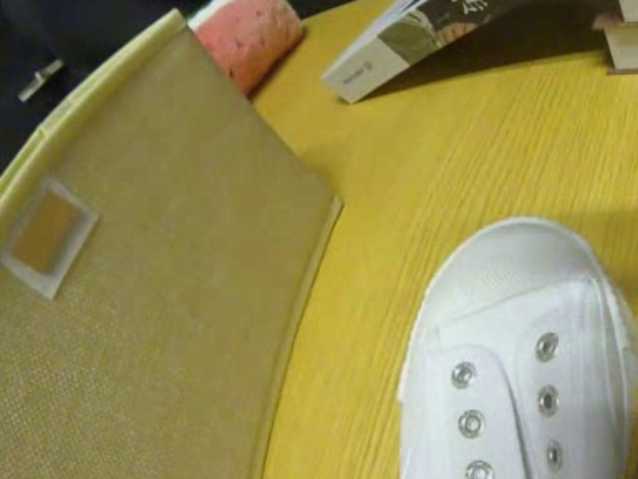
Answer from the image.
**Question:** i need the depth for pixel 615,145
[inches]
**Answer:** around 9.9 in

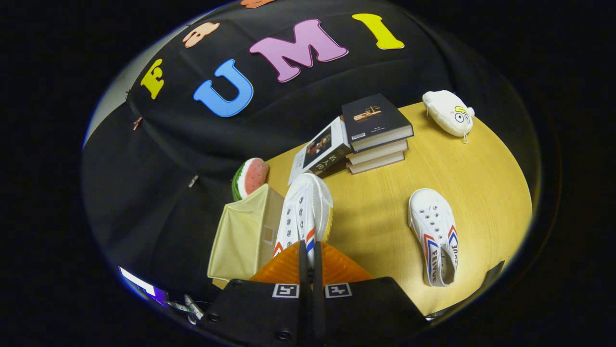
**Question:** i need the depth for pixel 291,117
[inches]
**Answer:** around 29.4 in

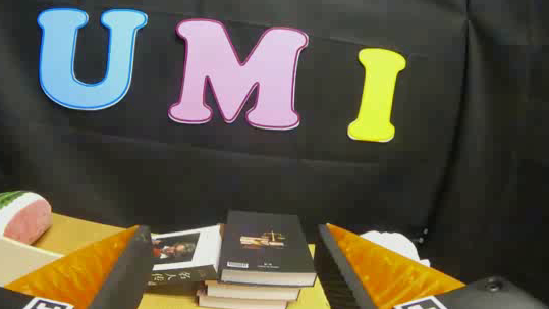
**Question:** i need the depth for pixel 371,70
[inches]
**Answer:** around 37.4 in

